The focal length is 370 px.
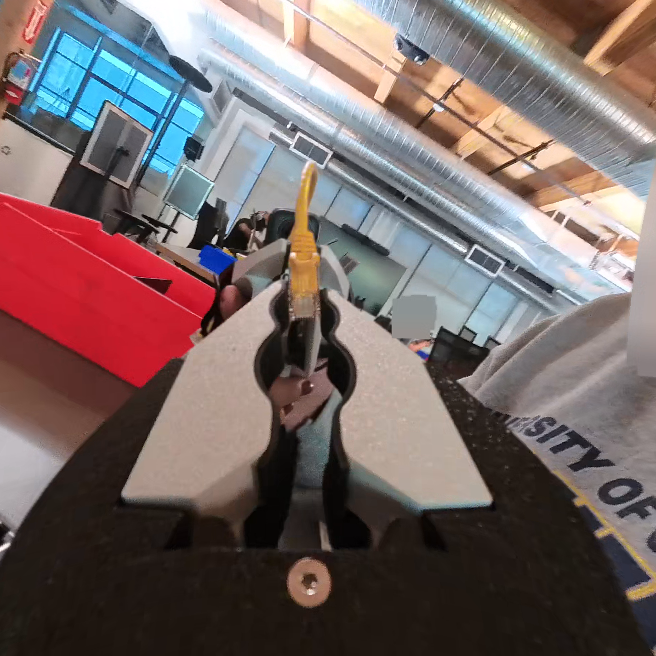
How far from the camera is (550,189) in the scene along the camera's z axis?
15.666ft

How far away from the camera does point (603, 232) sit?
4859 mm

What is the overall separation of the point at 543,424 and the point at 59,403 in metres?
0.380

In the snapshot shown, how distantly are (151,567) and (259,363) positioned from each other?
49 millimetres

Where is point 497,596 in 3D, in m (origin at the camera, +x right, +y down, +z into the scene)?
(0.022, 0.035, 0.050)

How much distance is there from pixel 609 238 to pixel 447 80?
2867 mm

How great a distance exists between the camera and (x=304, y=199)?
14.5cm

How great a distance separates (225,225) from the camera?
4.117m

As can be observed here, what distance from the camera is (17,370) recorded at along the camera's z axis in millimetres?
297

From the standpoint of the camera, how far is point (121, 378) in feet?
1.229

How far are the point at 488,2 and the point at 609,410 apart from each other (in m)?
2.851

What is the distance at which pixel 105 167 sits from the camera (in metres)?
1.695

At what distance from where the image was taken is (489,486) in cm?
6.7

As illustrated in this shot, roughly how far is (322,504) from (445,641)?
1.040 ft

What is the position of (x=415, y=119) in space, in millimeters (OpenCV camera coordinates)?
(1130, -2794, 5021)

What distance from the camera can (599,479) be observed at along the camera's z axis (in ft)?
0.774

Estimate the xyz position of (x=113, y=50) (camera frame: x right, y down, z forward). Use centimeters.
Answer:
(-287.7, -368.5, 469.8)

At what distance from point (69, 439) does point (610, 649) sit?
0.314 m
